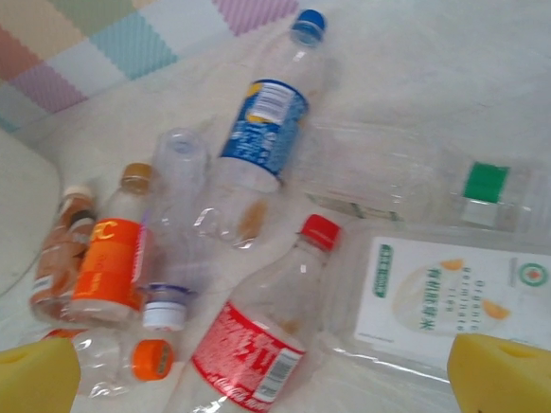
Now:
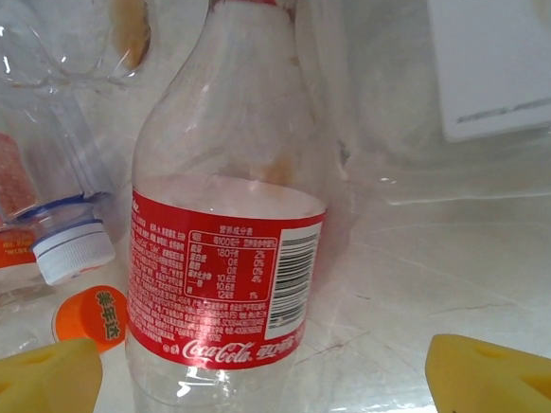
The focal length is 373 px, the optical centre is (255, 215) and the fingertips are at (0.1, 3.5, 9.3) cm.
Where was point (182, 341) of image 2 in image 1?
[219, 376]
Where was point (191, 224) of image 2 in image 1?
[249, 327]
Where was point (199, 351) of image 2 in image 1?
[224, 384]
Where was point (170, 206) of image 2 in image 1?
[244, 316]
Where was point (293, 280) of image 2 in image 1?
[277, 374]
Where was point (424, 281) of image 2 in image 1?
out of view
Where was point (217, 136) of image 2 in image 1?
[274, 297]
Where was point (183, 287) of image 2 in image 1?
[231, 352]
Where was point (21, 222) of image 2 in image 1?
[150, 288]
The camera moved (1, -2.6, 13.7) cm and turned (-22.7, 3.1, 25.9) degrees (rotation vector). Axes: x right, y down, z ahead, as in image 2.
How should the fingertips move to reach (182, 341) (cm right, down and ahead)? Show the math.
Match in image 1: (219, 376)
Lens distortion: small
Without the rotation = (219, 376) rotated by (22.7, -3.1, -25.9) degrees = (239, 228)
Disparity in y = 228 − 341 = -113 px
Pixels from centre = 228 − 215 = 13 px
Depth = (focal length × move down − pixels from centre × move ahead) ÷ disparity = (373 × (-2.6) − 13 × 13.7) ÷ (-113) = (-969.8 − 178.1) ÷ (-113) = -1147.9 ÷ (-113) = 10.2 cm
Right of the camera = (x − centre x) × depth ÷ focal length = (182 − 255) × 10.2 ÷ 373 = -2.0 cm
Down from the camera = (y − centre y) × depth ÷ focal length = (341 − 215) × 10.2 ÷ 373 = 3.4 cm
From the fingertips = (right, down, depth) − fingertips = (-2.0, 3.4, 10.2) − (0.1, 3.5, 9.3) = (-2.1, -0.1, 0.9) cm
Is that point where the fingertips would close? maybe
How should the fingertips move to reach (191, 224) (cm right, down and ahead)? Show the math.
Match in image 1: (249, 327)
Lens distortion: small
Without the rotation = (249, 327) rotated by (22.7, -3.1, -25.9) degrees = (245, 177)
Disparity in x = 245 − 191 = 54 px
Pixels from centre = 245 − 255 = -10 px
Depth = (focal length × move right − pixels from centre × move ahead) ÷ disparity = (373 × 1 − (-10) × 13.7) ÷ 54 = (373 − (-137)) ÷ 54 = 510 ÷ 54 = 9.4 cm
Right of the camera = (x − centre x) × depth ÷ focal length = (191 − 255) × 9.4 ÷ 373 = -1.6 cm
Down from the camera = (y − centre y) × depth ÷ focal length = (224 − 215) × 9.4 ÷ 373 = 0.2 cm
From the fingertips = (right, down, depth) − fingertips = (-1.6, 0.2, 9.4) − (0.1, 3.5, 9.3) = (-1.7, -3.3, 0.1) cm
Is that point where the fingertips would close? no
